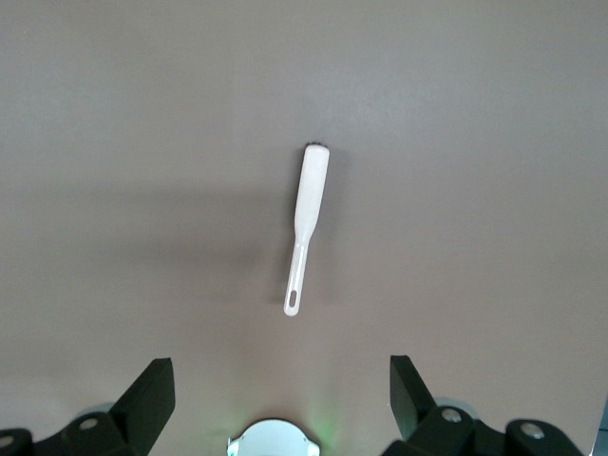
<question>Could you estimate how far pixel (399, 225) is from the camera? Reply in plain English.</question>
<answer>Estimated at 65.4cm.</answer>
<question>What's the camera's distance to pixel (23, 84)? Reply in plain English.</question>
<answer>The depth is 59.1cm.</answer>
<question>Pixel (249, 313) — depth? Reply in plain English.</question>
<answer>Close to 69.5cm.</answer>
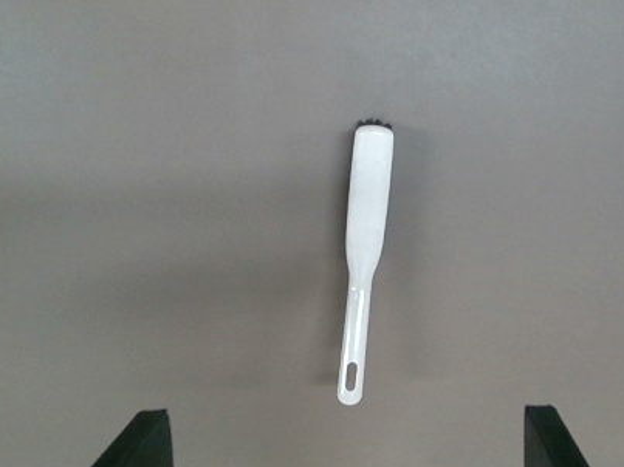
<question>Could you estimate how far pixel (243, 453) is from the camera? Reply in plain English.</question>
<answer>Estimated at 72.6cm.</answer>
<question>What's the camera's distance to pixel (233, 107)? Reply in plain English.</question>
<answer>The depth is 63.3cm.</answer>
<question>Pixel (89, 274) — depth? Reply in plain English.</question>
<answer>Close to 69.3cm.</answer>
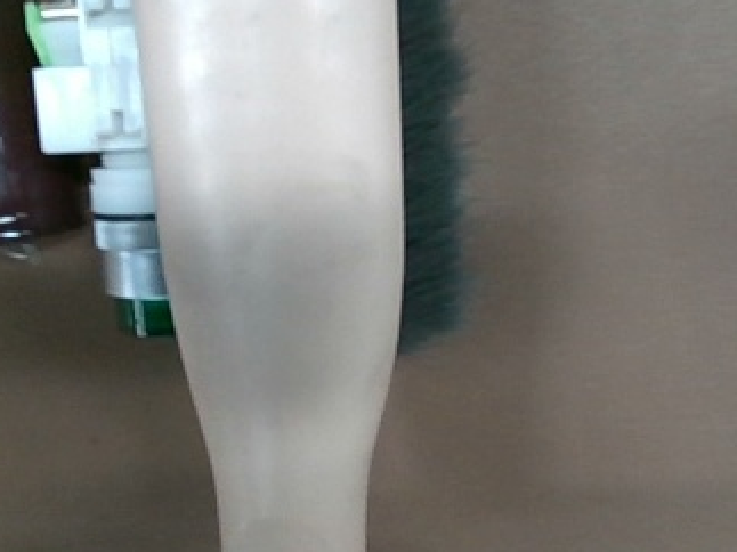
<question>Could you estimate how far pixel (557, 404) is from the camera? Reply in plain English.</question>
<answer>Estimated at 18.1cm.</answer>
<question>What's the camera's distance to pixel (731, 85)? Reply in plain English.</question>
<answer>The depth is 16.4cm.</answer>
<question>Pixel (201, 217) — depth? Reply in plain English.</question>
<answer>Close to 13.2cm.</answer>
